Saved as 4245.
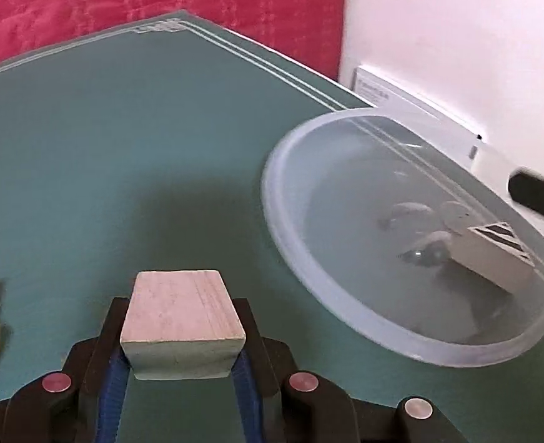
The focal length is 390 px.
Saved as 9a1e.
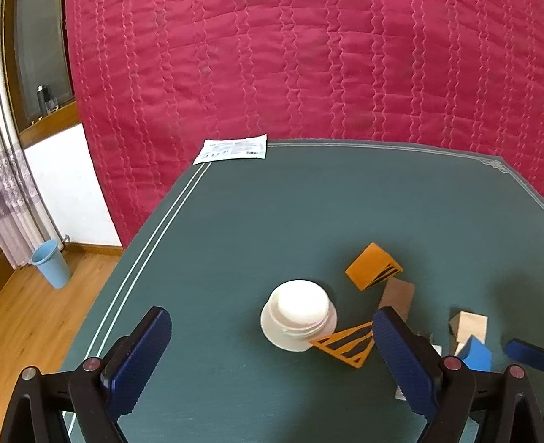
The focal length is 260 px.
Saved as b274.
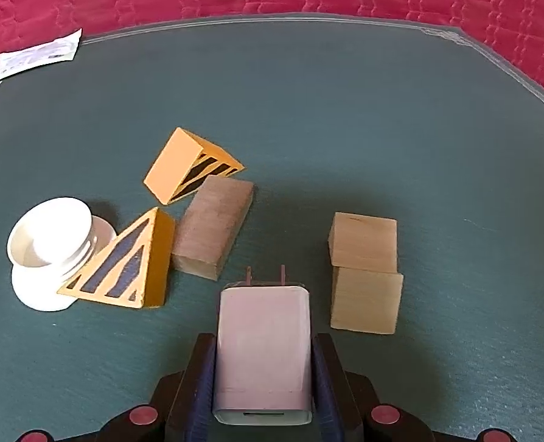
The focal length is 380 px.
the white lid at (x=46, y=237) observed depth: 17.1 centimetres
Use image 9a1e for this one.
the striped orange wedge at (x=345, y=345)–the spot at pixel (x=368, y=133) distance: 53.2 centimetres
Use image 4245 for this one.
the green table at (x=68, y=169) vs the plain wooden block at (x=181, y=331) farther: the green table
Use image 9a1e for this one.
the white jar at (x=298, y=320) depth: 19.1 centimetres
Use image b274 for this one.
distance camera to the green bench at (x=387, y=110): 30.3 centimetres
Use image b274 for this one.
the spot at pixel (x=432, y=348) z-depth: 15.2 centimetres
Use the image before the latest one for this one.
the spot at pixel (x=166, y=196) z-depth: 41.0 centimetres
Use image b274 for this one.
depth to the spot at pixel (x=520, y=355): 14.6 centimetres
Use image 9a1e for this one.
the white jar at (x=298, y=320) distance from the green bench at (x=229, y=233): 16.1 centimetres
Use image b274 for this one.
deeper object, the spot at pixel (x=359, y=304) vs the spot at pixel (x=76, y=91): the spot at pixel (x=76, y=91)
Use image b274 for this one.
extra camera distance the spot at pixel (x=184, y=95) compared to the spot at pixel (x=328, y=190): 8.7 centimetres
